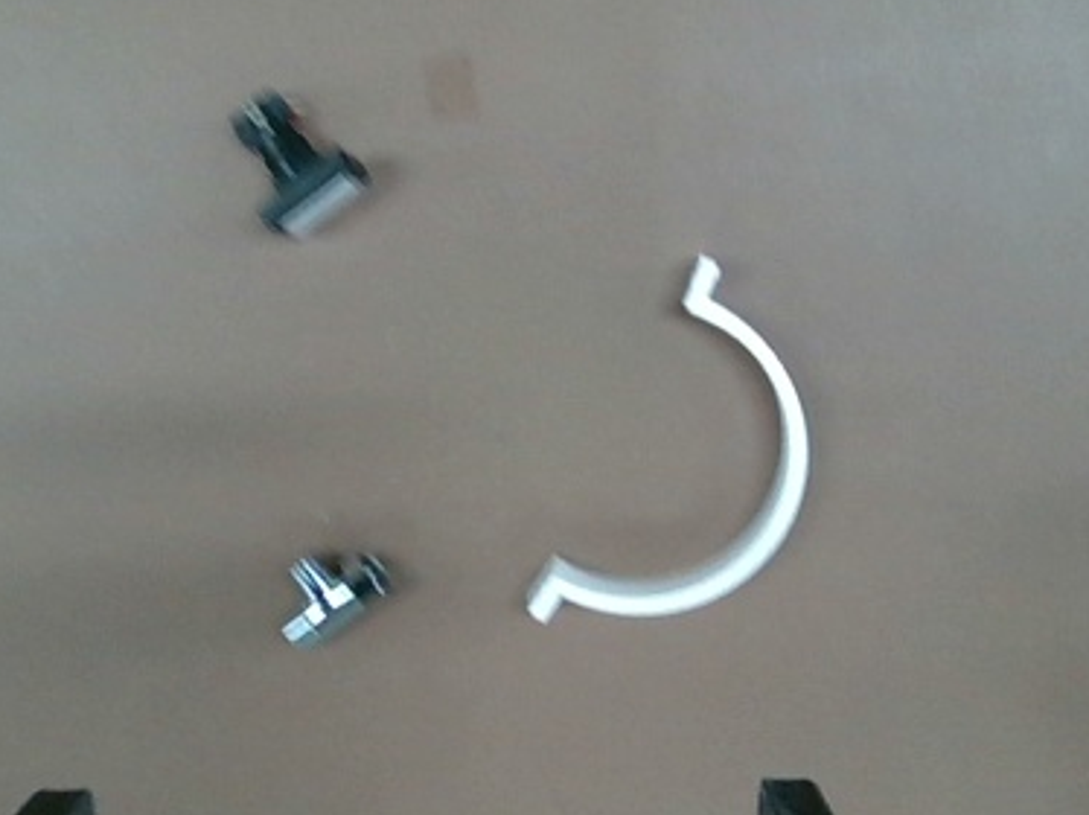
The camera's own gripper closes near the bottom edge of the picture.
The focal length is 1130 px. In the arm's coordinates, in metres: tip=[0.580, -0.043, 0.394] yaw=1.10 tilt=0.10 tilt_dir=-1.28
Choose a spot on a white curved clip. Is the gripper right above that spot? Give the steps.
White curved clip: at (691, 589)
Where the gripper would land: (544, 381)
Gap right in the image ≈ 0.072 m
Gap up in the image ≈ -0.101 m
Image right, in the arm's axes = (cos(yaw), sin(yaw)) = (cos(1.10), sin(1.10)) = (0.454, 0.891)
Image up, in the arm's axes = (-sin(yaw), cos(yaw)) = (-0.891, 0.454)
Move = gap right × image right + gap up × image up = 0.072 × (0.454, 0.891) + (-0.101) × (-0.891, 0.454) = (0.123, 0.018) m
New position = tip + move = (0.580, -0.043) + (0.123, 0.018) = (0.703, -0.025) m
Length of the move = √(0.123² + 0.018²) = 0.124 m
Lined up (within 0.02 m)? 0.124 ≥ 0.02, so no
